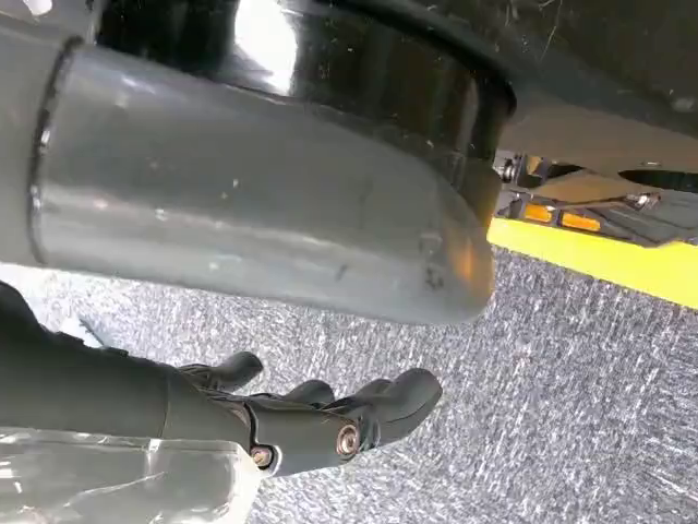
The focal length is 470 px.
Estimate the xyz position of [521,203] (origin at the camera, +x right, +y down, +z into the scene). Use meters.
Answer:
(0.121, -0.041, 0.343)

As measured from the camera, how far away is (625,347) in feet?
1.01

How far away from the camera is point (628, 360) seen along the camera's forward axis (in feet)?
1.00

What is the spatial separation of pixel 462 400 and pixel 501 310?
0.07 meters

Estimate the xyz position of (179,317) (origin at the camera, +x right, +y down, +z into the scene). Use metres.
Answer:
(-0.215, 0.070, 0.583)

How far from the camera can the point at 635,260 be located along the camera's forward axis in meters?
0.31

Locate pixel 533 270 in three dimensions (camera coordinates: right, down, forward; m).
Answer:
(0.129, 0.006, 0.342)

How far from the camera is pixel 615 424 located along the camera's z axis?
1.013 ft

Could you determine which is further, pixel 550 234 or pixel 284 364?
pixel 284 364

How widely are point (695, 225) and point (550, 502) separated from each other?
0.20 meters

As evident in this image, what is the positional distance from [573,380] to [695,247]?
108 mm

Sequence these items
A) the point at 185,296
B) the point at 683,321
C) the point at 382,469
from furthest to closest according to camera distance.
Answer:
the point at 185,296, the point at 382,469, the point at 683,321

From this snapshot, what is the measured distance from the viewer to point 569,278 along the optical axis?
0.33 meters

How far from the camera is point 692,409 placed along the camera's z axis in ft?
0.94

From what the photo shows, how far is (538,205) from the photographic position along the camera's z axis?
33.6cm

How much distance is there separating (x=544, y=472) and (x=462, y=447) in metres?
0.06

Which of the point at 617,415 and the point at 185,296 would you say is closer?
the point at 617,415

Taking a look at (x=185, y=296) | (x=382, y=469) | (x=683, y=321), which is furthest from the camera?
(x=185, y=296)

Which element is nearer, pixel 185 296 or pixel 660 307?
pixel 660 307

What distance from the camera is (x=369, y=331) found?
1.373 feet

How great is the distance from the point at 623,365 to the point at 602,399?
2.6 centimetres

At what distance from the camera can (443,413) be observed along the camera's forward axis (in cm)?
37.6

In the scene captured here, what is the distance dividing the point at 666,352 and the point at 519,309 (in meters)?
0.09
